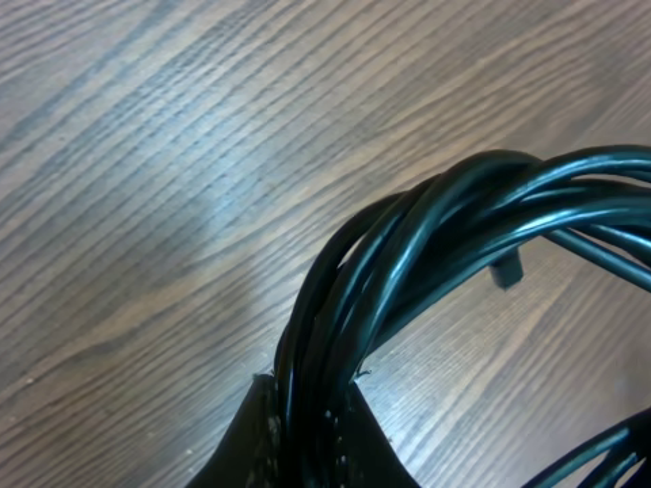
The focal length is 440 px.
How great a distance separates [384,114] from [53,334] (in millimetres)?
216

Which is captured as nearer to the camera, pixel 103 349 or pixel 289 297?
pixel 103 349

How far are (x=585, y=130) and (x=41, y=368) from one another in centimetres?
36.9

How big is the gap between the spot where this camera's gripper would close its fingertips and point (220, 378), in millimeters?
159

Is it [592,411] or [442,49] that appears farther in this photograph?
[592,411]

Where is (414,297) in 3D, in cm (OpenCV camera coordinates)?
(1.8, 1.1, 9.0)

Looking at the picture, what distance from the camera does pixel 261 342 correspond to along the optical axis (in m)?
0.246

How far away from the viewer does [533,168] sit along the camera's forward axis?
0.294ft

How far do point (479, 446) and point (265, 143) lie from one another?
0.791ft

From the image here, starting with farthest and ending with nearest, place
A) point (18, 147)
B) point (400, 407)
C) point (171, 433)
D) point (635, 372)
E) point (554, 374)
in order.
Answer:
point (635, 372)
point (554, 374)
point (400, 407)
point (171, 433)
point (18, 147)

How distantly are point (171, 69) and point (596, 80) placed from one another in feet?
0.951

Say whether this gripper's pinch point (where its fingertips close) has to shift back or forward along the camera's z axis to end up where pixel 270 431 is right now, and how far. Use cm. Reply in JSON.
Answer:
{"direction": "back", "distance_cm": 2.5}

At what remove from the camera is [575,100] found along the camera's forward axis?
0.313m

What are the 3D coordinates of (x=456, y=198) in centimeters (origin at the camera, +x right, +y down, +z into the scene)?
(2.6, -0.9, 8.7)

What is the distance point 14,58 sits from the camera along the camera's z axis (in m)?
0.204

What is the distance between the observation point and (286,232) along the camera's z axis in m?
0.249

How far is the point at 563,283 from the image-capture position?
315mm

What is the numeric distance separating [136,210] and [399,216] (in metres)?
0.175

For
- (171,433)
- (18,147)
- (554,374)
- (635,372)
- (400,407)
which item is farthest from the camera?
(635,372)

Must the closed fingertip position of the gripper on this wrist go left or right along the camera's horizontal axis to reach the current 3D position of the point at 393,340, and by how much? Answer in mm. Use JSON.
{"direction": "right", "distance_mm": 46}

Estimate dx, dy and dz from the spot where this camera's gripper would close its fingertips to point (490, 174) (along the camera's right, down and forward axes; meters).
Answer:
(0.037, -0.048, -0.005)

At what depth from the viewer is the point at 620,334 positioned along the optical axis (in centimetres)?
33.4

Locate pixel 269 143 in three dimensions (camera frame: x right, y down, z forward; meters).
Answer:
(-0.032, -0.056, 0.244)

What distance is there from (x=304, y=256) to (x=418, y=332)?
0.291 feet

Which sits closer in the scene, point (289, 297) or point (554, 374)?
point (289, 297)

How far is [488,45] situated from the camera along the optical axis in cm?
28.9

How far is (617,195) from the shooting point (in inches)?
3.45
